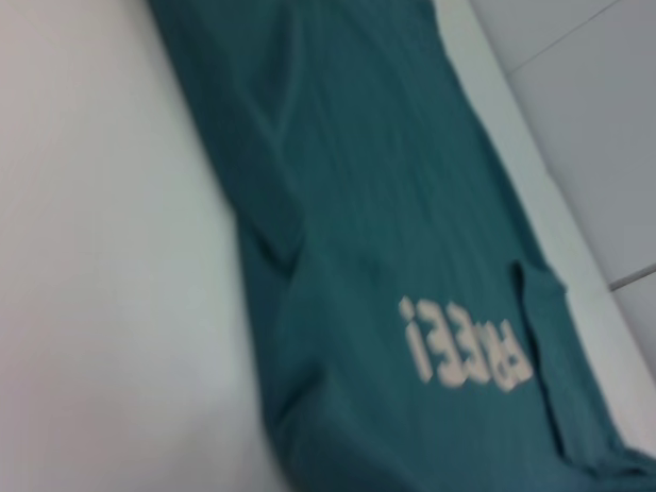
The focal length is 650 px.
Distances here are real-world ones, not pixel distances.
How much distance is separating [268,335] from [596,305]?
672 mm

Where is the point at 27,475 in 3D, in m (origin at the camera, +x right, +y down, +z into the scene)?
(-0.081, 0.062, 0.175)

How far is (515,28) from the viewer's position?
41.10 inches

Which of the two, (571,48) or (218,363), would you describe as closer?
(218,363)

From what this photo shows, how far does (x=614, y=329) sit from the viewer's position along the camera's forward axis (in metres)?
0.841

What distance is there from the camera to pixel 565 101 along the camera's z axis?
3.211 ft

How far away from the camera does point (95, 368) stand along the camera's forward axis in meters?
0.209

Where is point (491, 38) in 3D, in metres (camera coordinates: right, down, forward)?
(0.267, -0.340, 1.068)

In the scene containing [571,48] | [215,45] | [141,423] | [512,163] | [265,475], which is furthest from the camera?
[571,48]

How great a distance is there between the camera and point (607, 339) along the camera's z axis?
784 mm

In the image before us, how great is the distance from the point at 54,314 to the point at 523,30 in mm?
986

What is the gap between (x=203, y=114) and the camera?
0.319m

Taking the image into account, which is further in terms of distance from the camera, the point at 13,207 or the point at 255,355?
the point at 255,355

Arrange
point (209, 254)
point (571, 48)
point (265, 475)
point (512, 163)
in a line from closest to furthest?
1. point (265, 475)
2. point (209, 254)
3. point (512, 163)
4. point (571, 48)

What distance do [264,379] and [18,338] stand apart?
10.0 cm

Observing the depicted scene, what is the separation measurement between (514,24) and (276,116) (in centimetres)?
81.0

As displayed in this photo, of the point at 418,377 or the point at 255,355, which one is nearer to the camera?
the point at 255,355

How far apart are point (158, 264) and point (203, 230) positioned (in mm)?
35

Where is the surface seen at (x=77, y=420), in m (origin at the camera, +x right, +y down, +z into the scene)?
(-0.075, 0.052, 0.195)

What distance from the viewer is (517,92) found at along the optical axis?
1027 mm

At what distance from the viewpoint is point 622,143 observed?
36.25 inches

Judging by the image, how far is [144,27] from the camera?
0.328 metres

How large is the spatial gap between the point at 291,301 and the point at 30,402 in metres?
0.127
